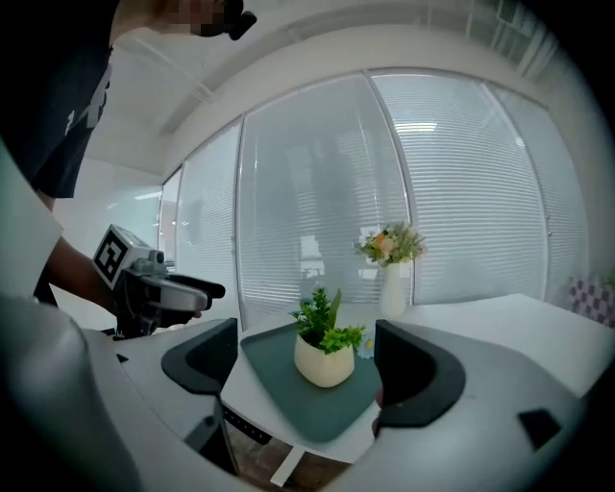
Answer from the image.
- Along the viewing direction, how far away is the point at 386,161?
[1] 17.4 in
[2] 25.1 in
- [2]
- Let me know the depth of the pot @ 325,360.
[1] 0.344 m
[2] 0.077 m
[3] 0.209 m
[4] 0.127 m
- [3]
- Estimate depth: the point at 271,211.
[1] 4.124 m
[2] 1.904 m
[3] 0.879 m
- [3]
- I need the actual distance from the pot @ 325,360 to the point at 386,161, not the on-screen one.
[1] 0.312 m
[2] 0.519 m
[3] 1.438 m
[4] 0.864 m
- [4]
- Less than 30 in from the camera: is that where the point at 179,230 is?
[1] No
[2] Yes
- [1]
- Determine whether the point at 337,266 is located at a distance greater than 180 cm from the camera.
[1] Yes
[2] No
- [2]
